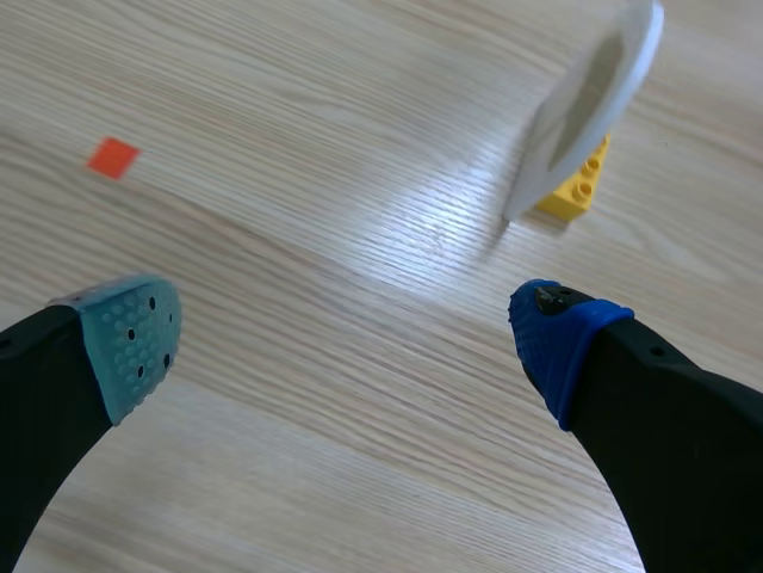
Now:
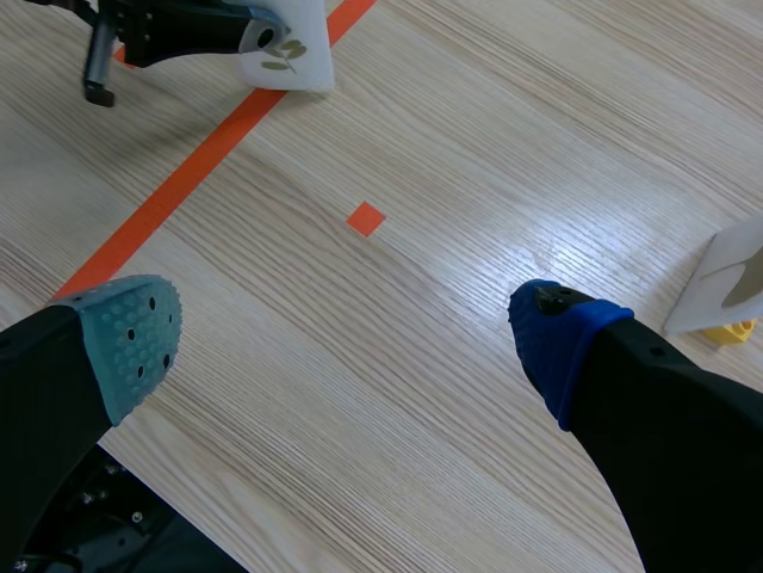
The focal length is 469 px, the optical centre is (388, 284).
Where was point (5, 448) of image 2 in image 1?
on the gripper
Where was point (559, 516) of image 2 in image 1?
[419, 464]
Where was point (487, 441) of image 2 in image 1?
[315, 397]
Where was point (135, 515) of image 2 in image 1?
out of view
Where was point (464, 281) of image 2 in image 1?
[254, 209]
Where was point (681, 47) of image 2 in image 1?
out of view
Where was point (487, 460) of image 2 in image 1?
[318, 420]
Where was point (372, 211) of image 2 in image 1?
[121, 147]
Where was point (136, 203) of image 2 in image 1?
out of view
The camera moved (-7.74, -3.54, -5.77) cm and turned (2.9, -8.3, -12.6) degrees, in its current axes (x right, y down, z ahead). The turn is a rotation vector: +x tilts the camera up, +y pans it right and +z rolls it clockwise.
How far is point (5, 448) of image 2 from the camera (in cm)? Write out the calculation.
In image 1: it moves with the camera, so can't triangulate
Estimated depth: about 7.3 cm
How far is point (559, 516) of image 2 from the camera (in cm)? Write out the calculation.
In image 1: (419, 464)
Lens distortion: small
Corrected for the turn = (419, 464) rotated by (-2.9, 8.3, 12.6) degrees = (445, 505)
Disparity in x = 445 - 559 = -114 px
Pixels from centre = 445 - 388 = 57 px
Depth = (focal length * move right - pixels from centre * move ahead) / disparity = (469 * (-7.74) - 57 * (-5.77)) / (-114) = (-3630.06 - (-328.89)) / (-114) = -3301.17 / (-114) = 29.0 cm
